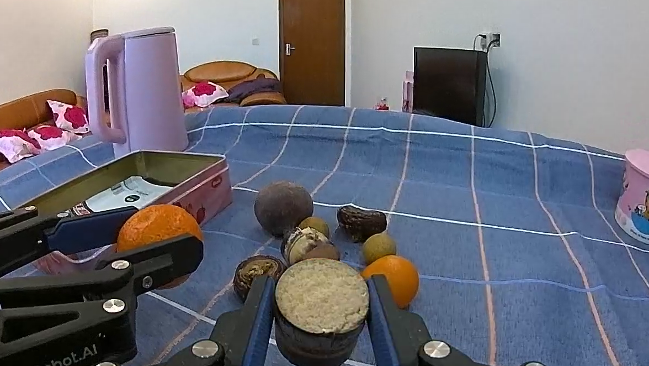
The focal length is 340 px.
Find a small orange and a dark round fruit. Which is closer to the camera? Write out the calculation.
Small orange: at (403, 278), depth: about 19.4 cm
Dark round fruit: at (283, 203), depth: about 27.3 cm
Depths: 19.4 < 27.3
Closer to the camera: small orange
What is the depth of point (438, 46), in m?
2.029
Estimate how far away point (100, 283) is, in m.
0.093
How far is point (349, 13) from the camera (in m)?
4.019
